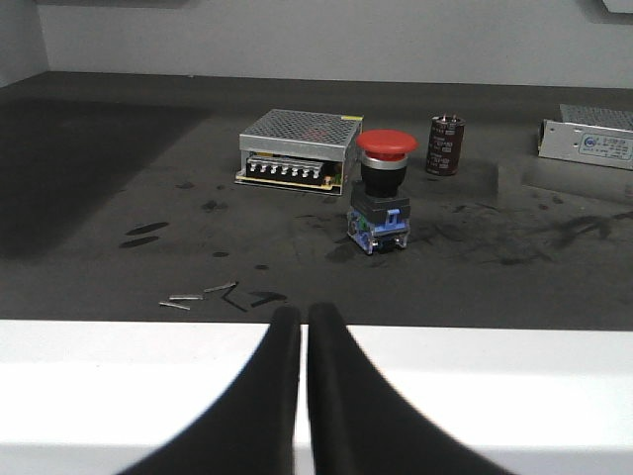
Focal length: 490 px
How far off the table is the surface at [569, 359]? Approximately 21 mm.
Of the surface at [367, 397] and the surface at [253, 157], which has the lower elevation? The surface at [253, 157].
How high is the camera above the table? Approximately 165 mm.
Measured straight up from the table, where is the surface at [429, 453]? Approximately 112 mm.
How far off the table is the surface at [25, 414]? Approximately 16 mm.
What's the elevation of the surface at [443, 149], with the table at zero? Approximately 25 mm.
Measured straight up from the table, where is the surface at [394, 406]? Approximately 108 mm.
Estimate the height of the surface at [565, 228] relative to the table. Approximately 0 mm.
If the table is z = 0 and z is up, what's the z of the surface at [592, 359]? Approximately 21 mm.
